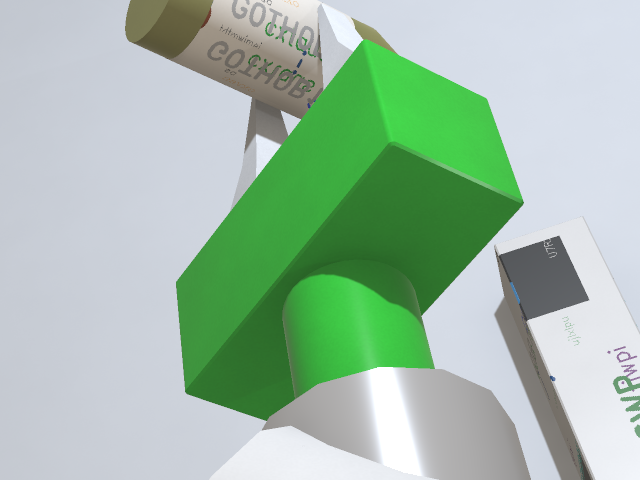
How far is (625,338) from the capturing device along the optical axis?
2.118 ft

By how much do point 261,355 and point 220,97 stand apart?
0.407 m

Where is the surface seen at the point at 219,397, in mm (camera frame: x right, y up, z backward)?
(-33, -51, -486)

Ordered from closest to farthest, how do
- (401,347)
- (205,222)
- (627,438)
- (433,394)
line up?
1. (433,394)
2. (401,347)
3. (627,438)
4. (205,222)

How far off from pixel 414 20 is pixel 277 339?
43.4cm

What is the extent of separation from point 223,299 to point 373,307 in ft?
0.221

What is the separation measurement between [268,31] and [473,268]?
0.800 ft

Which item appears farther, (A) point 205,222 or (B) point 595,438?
(A) point 205,222

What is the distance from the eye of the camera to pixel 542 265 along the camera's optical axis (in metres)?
0.681

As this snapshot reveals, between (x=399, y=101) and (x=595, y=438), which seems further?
(x=595, y=438)

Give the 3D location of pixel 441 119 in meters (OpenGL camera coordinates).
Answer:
(0.037, 0.037, -0.453)

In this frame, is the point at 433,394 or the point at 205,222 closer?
the point at 433,394

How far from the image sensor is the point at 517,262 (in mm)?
685

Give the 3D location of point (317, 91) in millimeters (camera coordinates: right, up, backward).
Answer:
(-1, 55, -550)

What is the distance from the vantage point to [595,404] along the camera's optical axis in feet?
2.058

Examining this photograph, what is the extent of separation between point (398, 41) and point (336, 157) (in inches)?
16.63

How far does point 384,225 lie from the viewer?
0.445m

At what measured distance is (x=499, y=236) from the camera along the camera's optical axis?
2.461 feet

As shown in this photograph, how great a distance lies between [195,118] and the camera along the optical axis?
85.6 cm

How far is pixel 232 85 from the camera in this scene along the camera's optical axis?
1.803ft

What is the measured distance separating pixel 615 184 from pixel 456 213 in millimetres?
329

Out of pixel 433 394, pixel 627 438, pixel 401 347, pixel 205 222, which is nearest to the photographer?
pixel 433 394

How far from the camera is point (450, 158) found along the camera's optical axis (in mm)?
438
